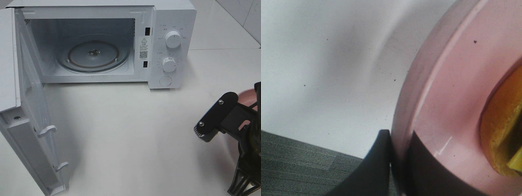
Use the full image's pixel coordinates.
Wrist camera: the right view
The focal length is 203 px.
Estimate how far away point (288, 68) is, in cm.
16.2
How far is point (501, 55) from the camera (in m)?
0.130
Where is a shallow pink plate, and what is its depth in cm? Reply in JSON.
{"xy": [453, 102], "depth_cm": 13.2}
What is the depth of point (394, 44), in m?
0.203
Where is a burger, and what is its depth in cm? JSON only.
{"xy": [505, 130], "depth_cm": 13.6}
